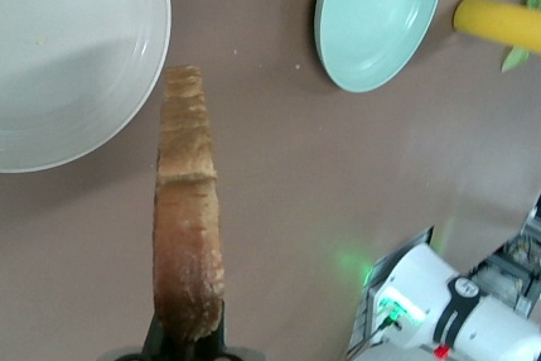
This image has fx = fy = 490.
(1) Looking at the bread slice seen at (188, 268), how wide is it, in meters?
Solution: 0.017 m
